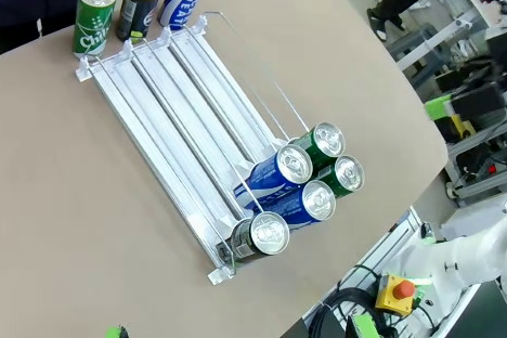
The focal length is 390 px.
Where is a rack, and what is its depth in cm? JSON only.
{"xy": [195, 126], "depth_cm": 59.5}
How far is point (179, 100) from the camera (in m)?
0.595
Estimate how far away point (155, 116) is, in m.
0.574
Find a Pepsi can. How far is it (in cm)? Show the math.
Position in the image: (275, 177)
Edges: (262, 163), (283, 194)
Span in pixels = √((283 − 262)² + (194 − 163)²) = 37 px
Real span ≈ 4.9 cm
Distance = focal length × real span ÷ span in pixels = 390 × 4.9 ÷ 37 = 51.6 cm
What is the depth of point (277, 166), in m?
0.470
